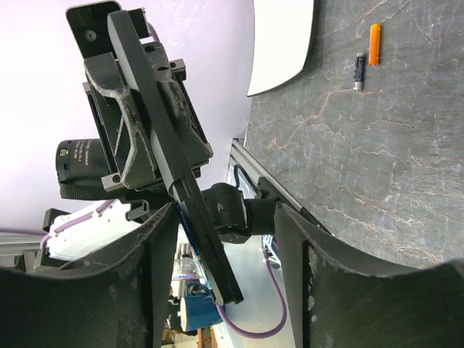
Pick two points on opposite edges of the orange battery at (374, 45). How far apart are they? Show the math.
True size ≈ 4.4 cm
Opposite edges: (373, 64), (376, 23)
Size in pixels = sqrt((376 - 373)^2 + (64 - 23)^2) = 41 px
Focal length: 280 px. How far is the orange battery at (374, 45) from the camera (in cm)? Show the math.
Depth = focal length * true size / size in pixels = 280 * 4.4 / 41 = 30.0 cm
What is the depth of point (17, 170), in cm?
65.8
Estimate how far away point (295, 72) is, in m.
0.428
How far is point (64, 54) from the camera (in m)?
0.565
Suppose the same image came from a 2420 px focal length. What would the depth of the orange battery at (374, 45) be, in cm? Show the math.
Depth = focal length * true size / size in pixels = 2420 * 4.4 / 41 = 259.7 cm
